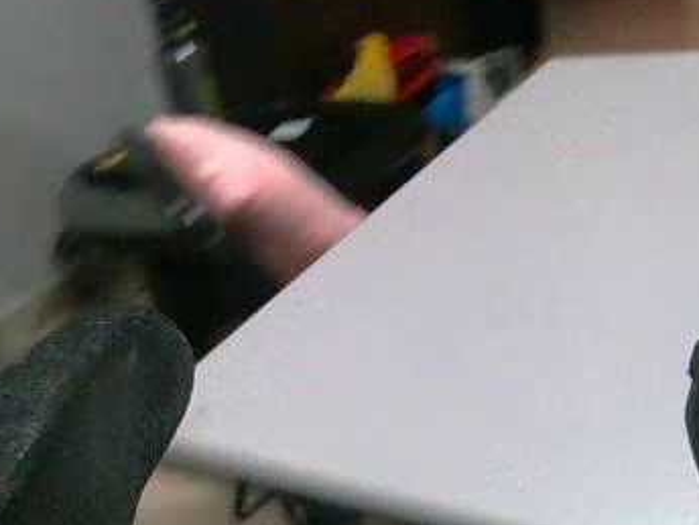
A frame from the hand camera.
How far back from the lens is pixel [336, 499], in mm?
358 mm.
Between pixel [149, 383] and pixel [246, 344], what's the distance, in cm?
39.9 cm.
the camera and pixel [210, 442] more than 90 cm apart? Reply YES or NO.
NO.
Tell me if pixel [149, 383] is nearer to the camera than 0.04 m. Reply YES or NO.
NO.
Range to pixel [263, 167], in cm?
88.1 cm.
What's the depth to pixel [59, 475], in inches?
2.7 in.
